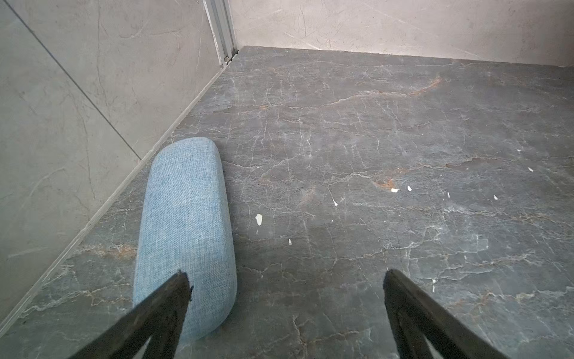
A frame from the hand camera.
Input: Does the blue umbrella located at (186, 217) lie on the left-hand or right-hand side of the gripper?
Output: left
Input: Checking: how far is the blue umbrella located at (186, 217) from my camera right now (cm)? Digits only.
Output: 14.5
